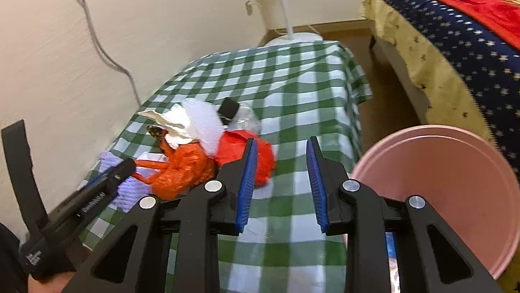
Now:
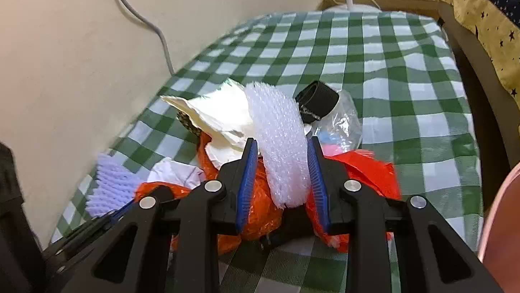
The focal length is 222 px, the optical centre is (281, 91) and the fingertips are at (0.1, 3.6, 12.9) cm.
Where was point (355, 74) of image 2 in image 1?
[262, 92]
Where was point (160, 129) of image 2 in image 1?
[136, 142]
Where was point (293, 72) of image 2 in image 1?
[223, 96]
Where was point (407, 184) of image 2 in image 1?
[283, 155]
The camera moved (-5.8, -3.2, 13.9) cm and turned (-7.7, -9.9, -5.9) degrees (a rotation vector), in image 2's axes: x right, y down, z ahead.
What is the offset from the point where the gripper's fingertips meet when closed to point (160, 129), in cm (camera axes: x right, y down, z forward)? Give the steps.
In image 1: (136, 142)
Lens distortion: too large to triangulate
Depth ≈ 27.3 cm
Right of the camera ≈ -16.8 cm
Down from the camera ≈ 5.3 cm
From the fingertips = (right, down, depth) - fingertips = (-16.8, 5.3, 27.3) - (0.1, 3.6, 12.9) = (-16.9, 1.7, 14.4) cm
Between the fingers? no
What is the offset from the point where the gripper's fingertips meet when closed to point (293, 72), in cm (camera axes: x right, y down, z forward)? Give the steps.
In image 1: (223, 96)
Lens distortion: too large to triangulate
Depth ≈ 33.0 cm
Right of the camera = (x - centre x) * depth / focal length = (293 - 281) * 33.0 / 222 = 1.8 cm
Down from the camera = (y - centre y) * depth / focal length = (72 - 91) * 33.0 / 222 = -2.8 cm
From the fingertips = (right, down, depth) - fingertips = (1.8, -2.8, 33.0) - (0.1, 3.6, 12.9) = (1.7, -6.4, 20.1) cm
Between the fingers? no
